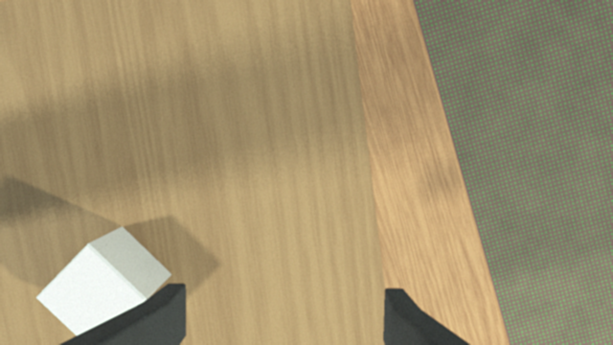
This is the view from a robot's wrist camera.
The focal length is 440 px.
L/R of the block at (103, 282) w.r.t. gripper = left
TCP correction for the spot at (8, 8) (centimetres) = left: 17.7 / up: 13.4
the spot at (62, 283) from gripper fingertips (centimetres) = 15.8
